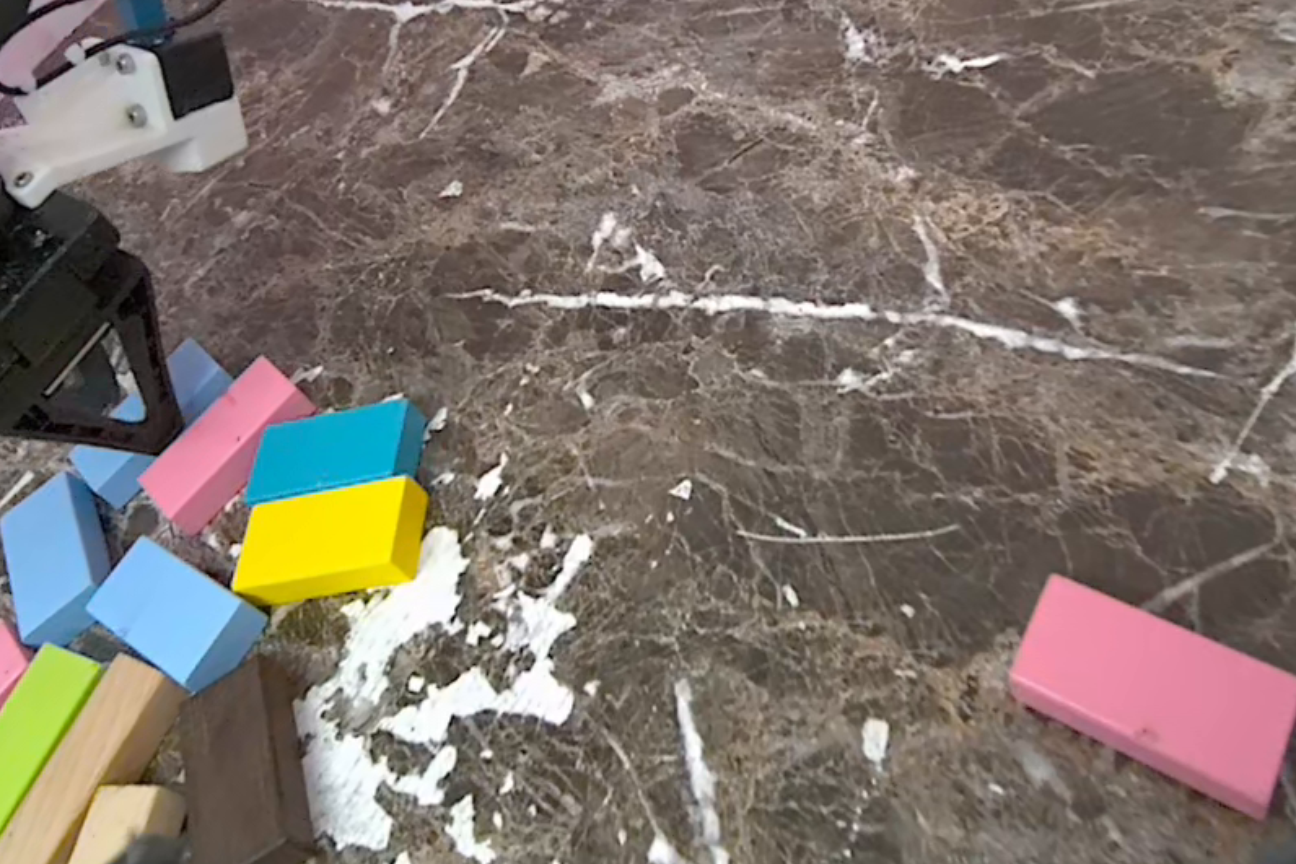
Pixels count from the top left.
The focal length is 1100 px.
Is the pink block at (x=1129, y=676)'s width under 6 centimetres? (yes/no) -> Yes
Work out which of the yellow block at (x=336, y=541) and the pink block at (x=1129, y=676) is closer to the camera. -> The pink block
